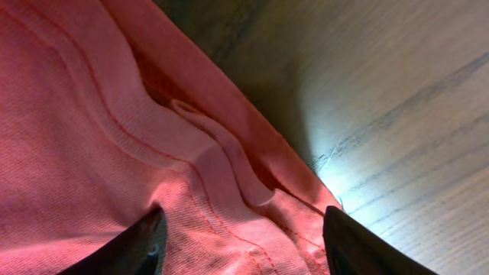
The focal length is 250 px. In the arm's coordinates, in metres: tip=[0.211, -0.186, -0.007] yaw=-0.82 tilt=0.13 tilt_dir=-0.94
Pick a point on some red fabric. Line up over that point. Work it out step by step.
Red fabric: pixel (109, 153)
Spot straight below the gripper: (241, 227)
Offset right in the picture ≈ -0.043 m
Offset up in the picture ≈ 0.033 m
Picture right, in the arm's axes = (cos(yaw), sin(yaw)) = (cos(-0.82), sin(-0.82)) = (0.682, -0.731)
Picture up, in the arm's axes = (-sin(yaw), cos(yaw)) = (0.731, 0.682)
Move = offset right * picture right + offset up * picture up = -0.043 * (0.682, -0.731) + 0.033 * (0.731, 0.682) = (-0.005, 0.054) m
Target = tip + move = (0.211, -0.186) + (-0.005, 0.054) = (0.206, -0.132) m
Distance to move = sqrt((-0.005)^2 + 0.054^2) = 0.054 m
Lined up to begin with (within 0.02 m)? 0.054 >= 0.02, so no
